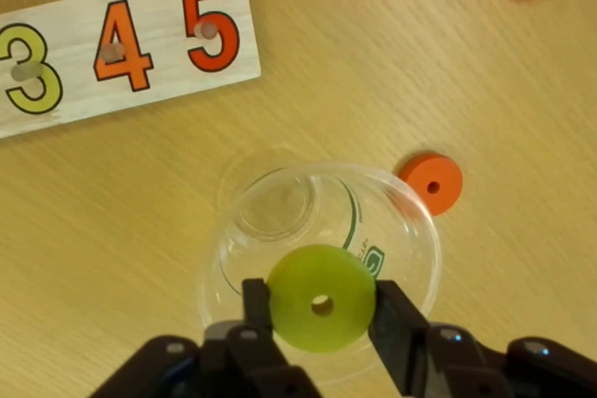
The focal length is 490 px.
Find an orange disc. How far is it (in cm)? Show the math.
Pixel: (445, 184)
Edge pixels: (414, 154), (455, 202)
Size in pixels = sqrt((455 - 414)^2 + (202 - 154)^2) = 63 px
Real size ≈ 3.8 cm
Distance = focal length * real size / size in pixels = 490 * 3.8 / 63 = 29.6 cm
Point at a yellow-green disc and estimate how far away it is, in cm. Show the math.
Pixel: (296, 294)
Edge pixels: (316, 244), (329, 352)
Size in pixels = sqrt((329 - 316)^2 + (352 - 244)^2) = 109 px
Real size ≈ 3.7 cm
Distance = focal length * real size / size in pixels = 490 * 3.7 / 109 = 16.6 cm
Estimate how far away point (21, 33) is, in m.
0.234
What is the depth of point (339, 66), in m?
0.264
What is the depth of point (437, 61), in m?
0.268
